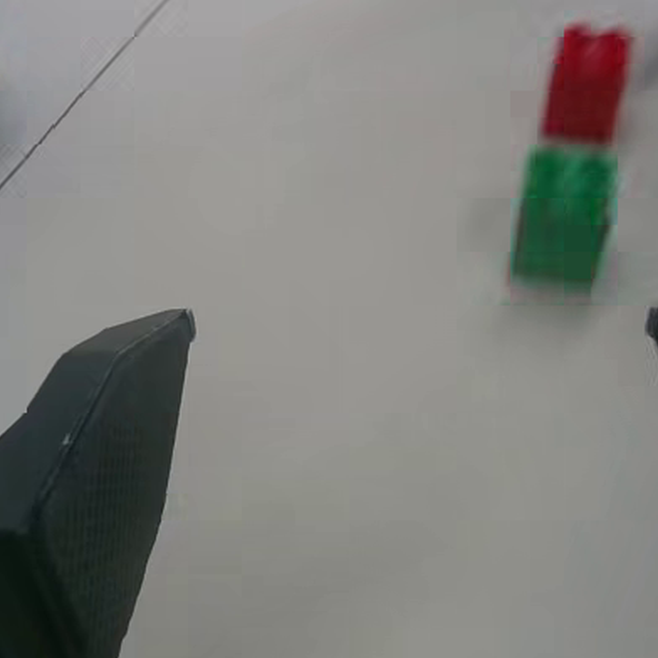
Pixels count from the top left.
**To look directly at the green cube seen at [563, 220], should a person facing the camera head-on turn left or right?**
left

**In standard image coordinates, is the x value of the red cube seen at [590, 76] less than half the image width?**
no

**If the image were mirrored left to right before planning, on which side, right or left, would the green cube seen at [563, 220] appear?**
left

